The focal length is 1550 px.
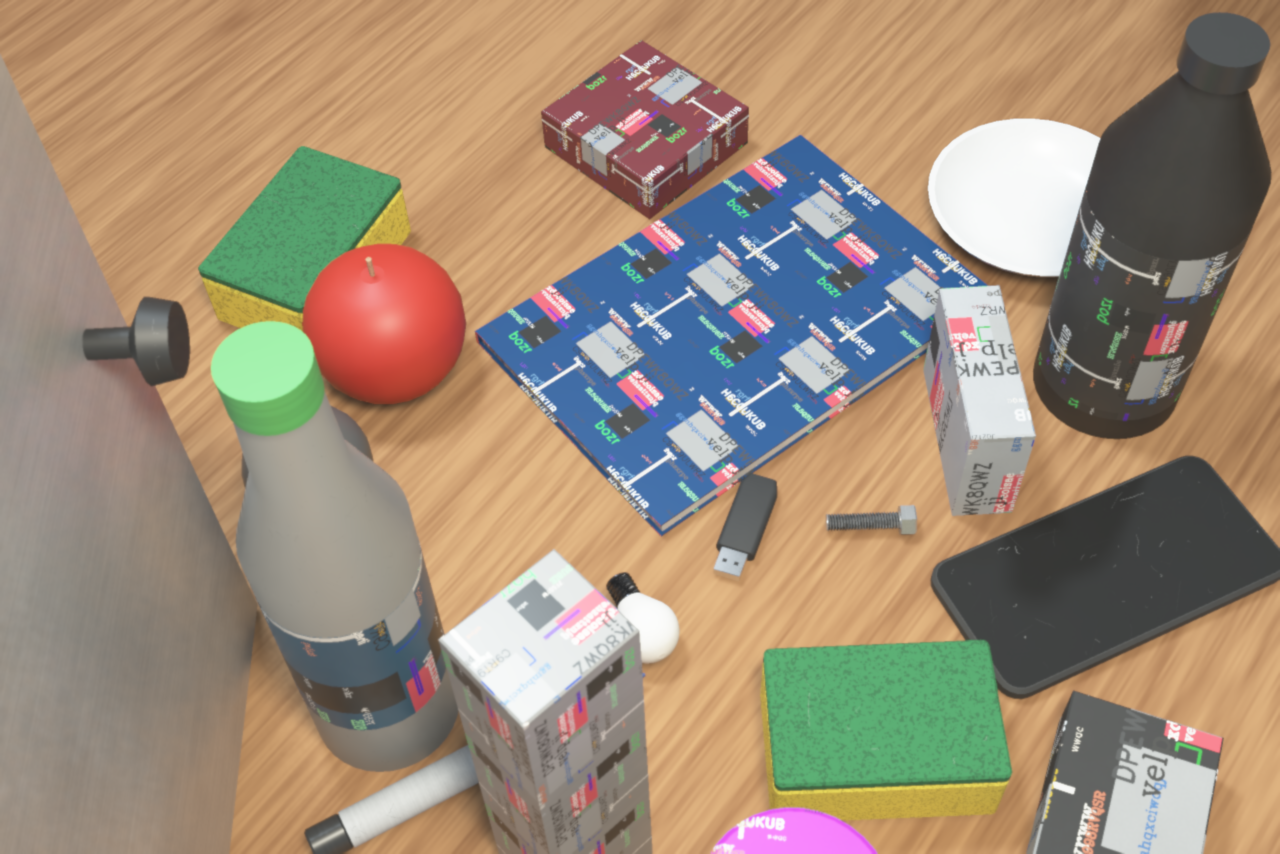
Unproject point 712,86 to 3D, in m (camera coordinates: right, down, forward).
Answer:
(0.038, -0.179, 0.815)

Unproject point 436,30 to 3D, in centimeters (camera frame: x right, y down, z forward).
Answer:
(-11.7, -22.7, 88.8)

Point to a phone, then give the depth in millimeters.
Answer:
(1106, 574), 660 millimeters

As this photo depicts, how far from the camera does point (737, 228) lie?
780 millimetres

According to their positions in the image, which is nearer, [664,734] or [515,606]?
[515,606]

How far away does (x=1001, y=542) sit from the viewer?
67.1 cm

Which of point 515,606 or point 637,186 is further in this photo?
point 637,186

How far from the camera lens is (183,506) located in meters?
0.567

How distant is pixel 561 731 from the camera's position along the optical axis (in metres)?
0.459

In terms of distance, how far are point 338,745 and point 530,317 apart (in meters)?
0.235

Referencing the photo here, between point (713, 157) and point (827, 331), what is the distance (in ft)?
0.421

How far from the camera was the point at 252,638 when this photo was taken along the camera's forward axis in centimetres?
65.7

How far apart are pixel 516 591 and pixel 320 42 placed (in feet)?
1.713

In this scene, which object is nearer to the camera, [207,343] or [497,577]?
[497,577]

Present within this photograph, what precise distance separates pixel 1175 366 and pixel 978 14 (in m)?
0.301

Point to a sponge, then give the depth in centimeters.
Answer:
(300, 236), 74.5 centimeters

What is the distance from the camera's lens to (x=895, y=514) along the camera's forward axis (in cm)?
67.9

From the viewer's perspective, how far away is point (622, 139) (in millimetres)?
794

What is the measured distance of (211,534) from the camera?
603 mm
